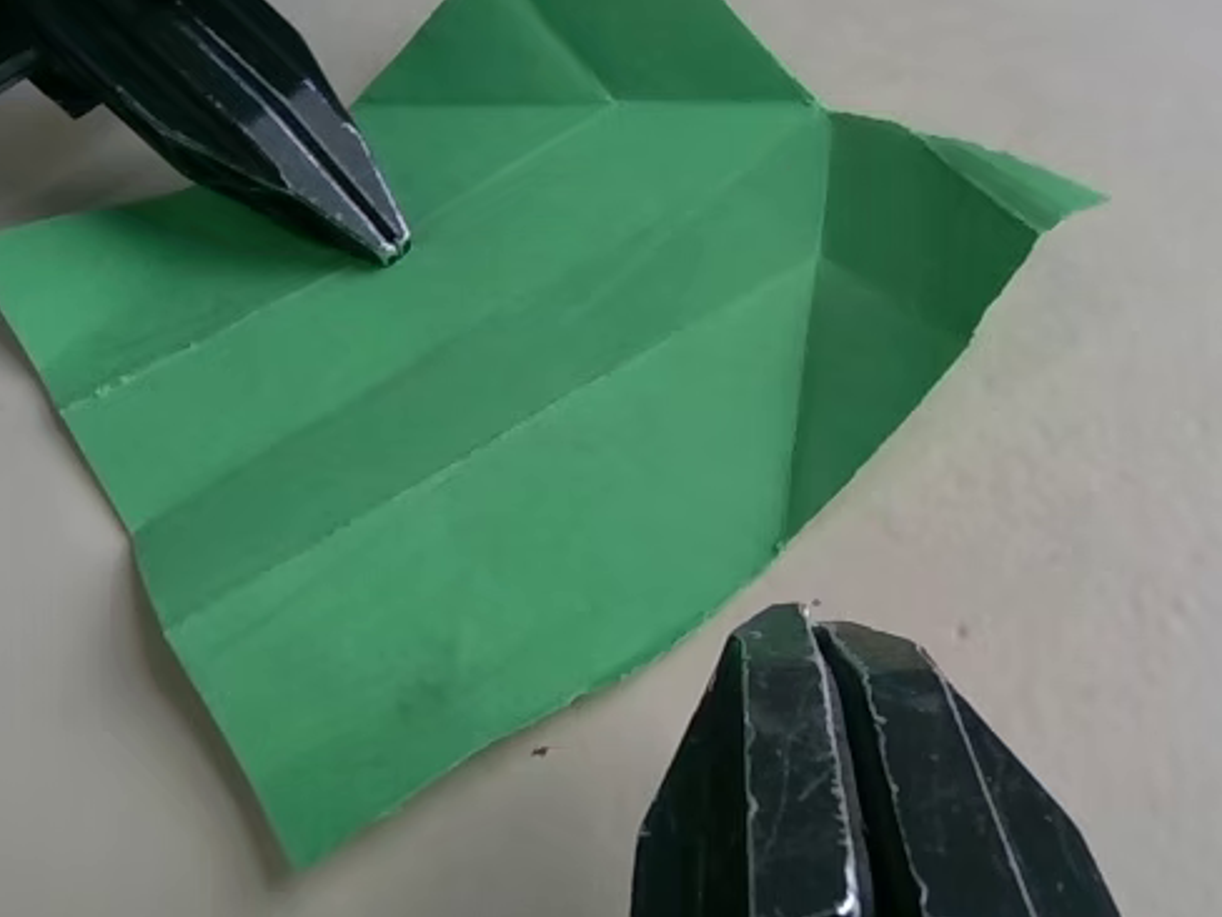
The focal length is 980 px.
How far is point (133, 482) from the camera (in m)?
0.159
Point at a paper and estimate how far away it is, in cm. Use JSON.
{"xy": [431, 494], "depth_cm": 14.9}
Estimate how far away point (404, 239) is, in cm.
18.0
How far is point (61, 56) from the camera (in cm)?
16.7
